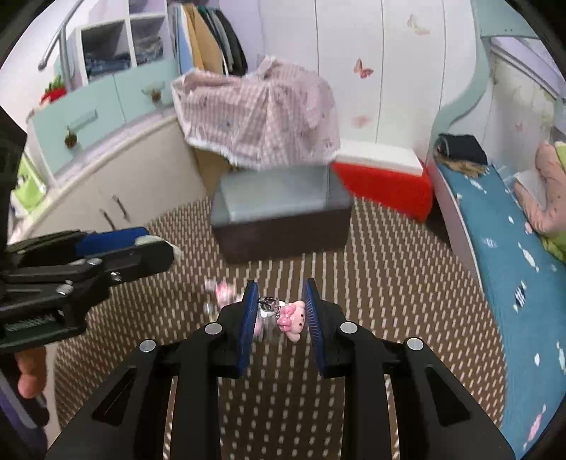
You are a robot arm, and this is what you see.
Input: Estimate the camera's range to pixel x=438, y=219. (in centimeters) Roughly is fine. Don't use digits.
Output: One hundred twenty-three centimetres
Input: Pixel x=275, y=106 — depth? (in centimeters) Roughly is fine. Don't use digits.
Output: Sixty-six centimetres
Input: Looking from the camera, how much further away is pixel x=317, y=61 than pixel x=325, y=344? (in centimeters) Roughly is fine. Don't use digits.
Output: Ninety-six centimetres
Input: depth of pixel x=386, y=86
(in centimeters) Roughly is fine. Don't use digits.
Output: One hundred centimetres
Input: Is pixel x=222, y=351 nearer the camera than pixel x=157, y=106 is? Answer yes or no.
Output: Yes
